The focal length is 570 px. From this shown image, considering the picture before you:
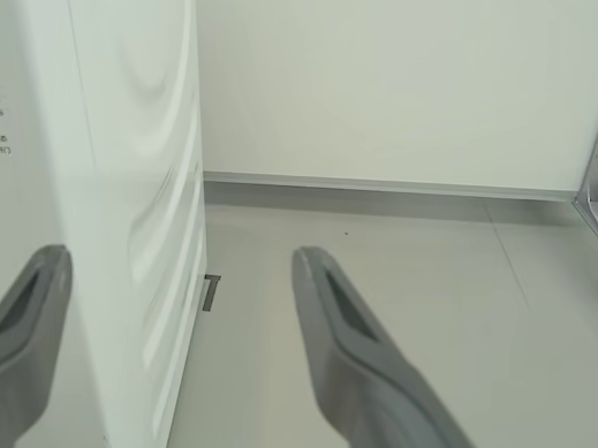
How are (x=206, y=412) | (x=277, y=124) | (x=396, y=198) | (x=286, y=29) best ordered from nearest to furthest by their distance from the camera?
(x=206, y=412), (x=286, y=29), (x=277, y=124), (x=396, y=198)

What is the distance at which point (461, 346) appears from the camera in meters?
0.824

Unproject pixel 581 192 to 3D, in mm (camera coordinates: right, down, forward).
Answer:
(434, -49, 1021)

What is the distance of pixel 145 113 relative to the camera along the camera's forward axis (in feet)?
1.507

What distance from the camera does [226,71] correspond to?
0.893 metres

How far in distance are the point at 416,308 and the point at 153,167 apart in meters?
0.512

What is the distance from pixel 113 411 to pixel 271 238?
25.00 inches

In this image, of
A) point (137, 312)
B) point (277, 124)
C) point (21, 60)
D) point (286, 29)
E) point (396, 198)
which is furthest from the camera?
point (396, 198)

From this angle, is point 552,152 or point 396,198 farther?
point 396,198

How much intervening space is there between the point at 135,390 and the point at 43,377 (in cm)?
40.3

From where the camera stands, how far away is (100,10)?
0.334m

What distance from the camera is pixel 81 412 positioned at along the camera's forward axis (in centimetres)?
37.2

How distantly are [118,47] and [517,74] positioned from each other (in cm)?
68.8

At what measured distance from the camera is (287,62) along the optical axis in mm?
888

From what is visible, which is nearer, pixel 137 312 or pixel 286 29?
pixel 137 312

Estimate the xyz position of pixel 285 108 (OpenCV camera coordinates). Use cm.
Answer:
(-2.7, -18.7, 92.8)

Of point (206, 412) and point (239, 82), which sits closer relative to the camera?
point (206, 412)

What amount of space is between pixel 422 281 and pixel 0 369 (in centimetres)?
89.5

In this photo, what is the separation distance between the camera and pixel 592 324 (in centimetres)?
88.4

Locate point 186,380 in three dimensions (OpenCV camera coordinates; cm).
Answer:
(-14.5, 20.1, 71.4)

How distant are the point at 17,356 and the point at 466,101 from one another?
921 millimetres

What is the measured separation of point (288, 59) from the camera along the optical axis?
0.886 m

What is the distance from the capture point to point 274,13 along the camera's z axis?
84.8 centimetres
